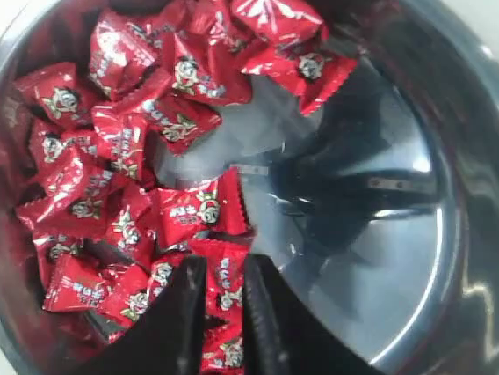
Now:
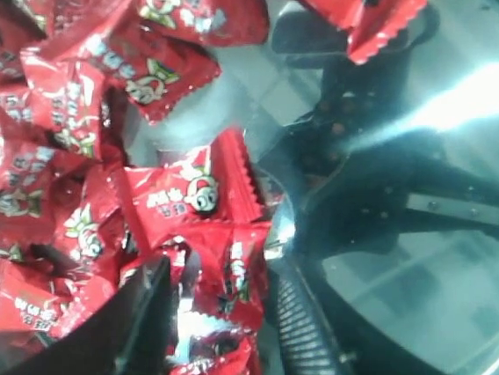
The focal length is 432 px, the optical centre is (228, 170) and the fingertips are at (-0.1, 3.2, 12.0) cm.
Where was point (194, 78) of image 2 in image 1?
[204, 125]
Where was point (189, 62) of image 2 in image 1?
[201, 115]
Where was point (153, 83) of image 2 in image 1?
[179, 128]
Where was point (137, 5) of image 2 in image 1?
[171, 82]
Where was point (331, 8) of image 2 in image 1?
[287, 84]
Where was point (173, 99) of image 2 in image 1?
[190, 139]
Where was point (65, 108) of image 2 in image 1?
[121, 145]
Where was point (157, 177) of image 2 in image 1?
[179, 197]
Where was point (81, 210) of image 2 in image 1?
[124, 213]
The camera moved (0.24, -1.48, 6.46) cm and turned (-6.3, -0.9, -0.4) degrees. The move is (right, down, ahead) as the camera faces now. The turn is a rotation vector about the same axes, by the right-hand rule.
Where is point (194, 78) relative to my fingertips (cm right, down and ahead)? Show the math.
Match in image 1: (204, 125)
Lens distortion: small
Corrected for the turn = (204, 125) rotated by (6.3, 0.9, 0.4) degrees = (211, 76)
Shift in x = 211 - 194 = 17 px
Pixels from centre = 211 - 228 = -17 px
Depth = (focal length * move right - pixels from centre * move ahead) / shift = (432 * 0.24 - (-17) * 6.46) / 17 = (103.68 - (-109.82)) / 17 = 213.5 / 17 = 12.6 cm
Right of the camera = (x - centre x) * depth / focal length = (194 - 228) * 12.6 / 432 = -1.0 cm
Down from the camera = (y - centre y) * depth / focal length = (78 - 170) * 12.6 / 432 = -2.7 cm
Offset = (right, down, depth) - fingertips = (-1.0, -2.7, 12.6) - (-0.1, 3.2, 12.0) = (-0.9, -5.9, 0.6) cm
Between the fingers? no
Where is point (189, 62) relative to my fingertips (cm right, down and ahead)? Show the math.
Match in image 1: (201, 115)
Lens distortion: small
Corrected for the turn = (201, 115) rotated by (6.3, 0.9, 0.4) degrees = (208, 66)
Shift in x = 208 - 189 = 19 px
Pixels from centre = 208 - 228 = -20 px
Depth = (focal length * move right - pixels from centre * move ahead) / shift = (432 * 0.24 - (-20) * 6.46) / 19 = (103.68 - (-129.2)) / 19 = 232.88 / 19 = 12.3 cm
Right of the camera = (x - centre x) * depth / focal length = (189 - 228) * 12.3 / 432 = -1.1 cm
Down from the camera = (y - centre y) * depth / focal length = (62 - 170) * 12.3 / 432 = -3.1 cm
Offset = (right, down, depth) - fingertips = (-1.1, -3.1, 12.3) - (-0.1, 3.2, 12.0) = (-1.0, -6.3, 0.3) cm
Between the fingers? no
